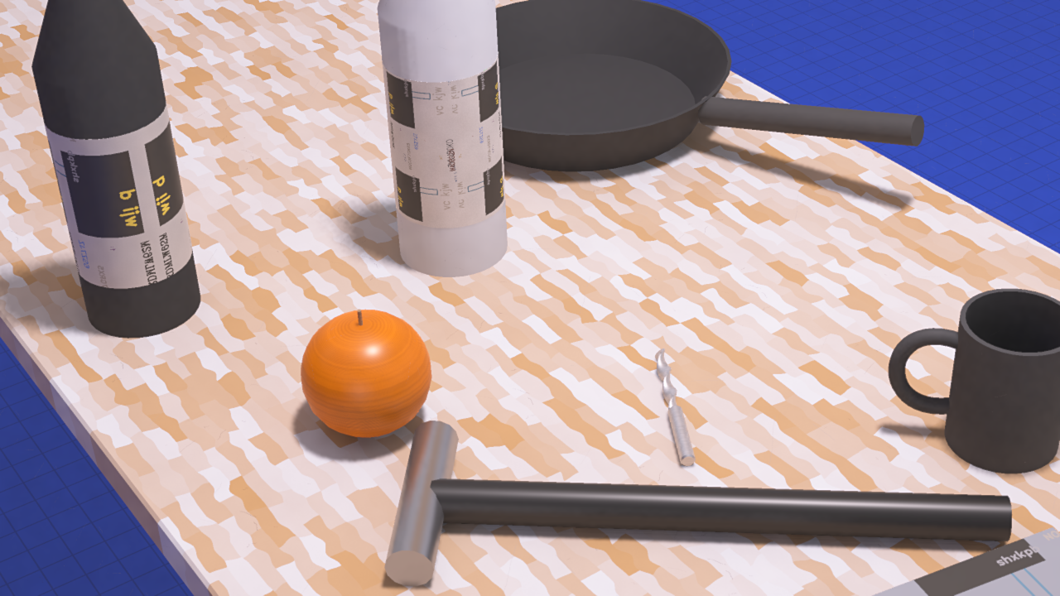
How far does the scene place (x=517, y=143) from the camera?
1.25 metres

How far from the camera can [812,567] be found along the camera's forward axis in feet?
3.01

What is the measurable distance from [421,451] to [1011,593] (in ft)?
1.11

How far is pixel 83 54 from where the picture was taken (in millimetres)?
1006

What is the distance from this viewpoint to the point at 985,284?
113.3cm

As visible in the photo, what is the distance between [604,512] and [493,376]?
16.5cm

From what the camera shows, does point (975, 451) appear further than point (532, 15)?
No

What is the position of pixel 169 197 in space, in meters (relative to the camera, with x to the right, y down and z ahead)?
(-0.230, -0.064, 1.080)

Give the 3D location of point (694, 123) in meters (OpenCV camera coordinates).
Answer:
(0.126, -0.133, 1.292)

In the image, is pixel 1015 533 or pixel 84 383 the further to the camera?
pixel 84 383

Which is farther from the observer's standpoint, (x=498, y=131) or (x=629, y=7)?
(x=629, y=7)

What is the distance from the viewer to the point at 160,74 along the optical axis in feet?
3.44

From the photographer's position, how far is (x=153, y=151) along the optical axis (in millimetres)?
1054

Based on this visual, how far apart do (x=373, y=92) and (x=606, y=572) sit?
592 mm

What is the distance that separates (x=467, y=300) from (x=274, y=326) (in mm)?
130

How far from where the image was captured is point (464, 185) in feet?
3.68

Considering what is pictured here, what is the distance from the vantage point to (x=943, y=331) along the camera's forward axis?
3.164 ft
